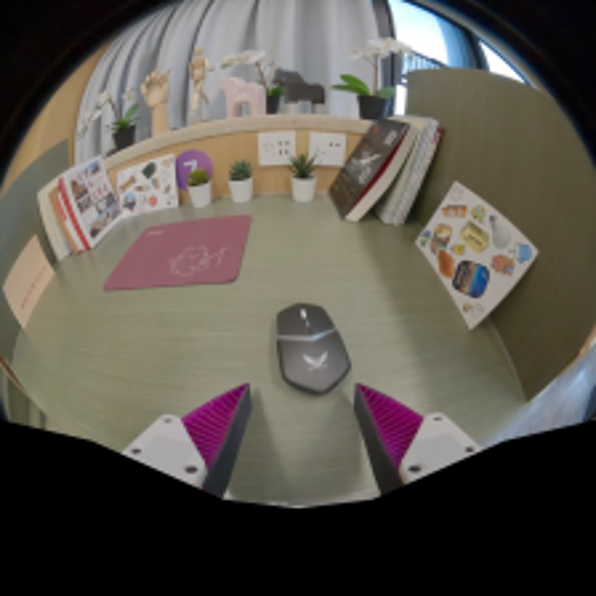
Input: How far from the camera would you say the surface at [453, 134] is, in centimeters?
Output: Roughly 26.1 cm
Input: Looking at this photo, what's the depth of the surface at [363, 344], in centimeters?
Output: Roughly 23.8 cm
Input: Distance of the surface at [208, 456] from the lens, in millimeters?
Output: Roughly 75 mm
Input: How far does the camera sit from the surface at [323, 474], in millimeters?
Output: Roughly 144 mm
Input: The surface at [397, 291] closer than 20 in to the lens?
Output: Yes
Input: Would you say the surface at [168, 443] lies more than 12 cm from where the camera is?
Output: No
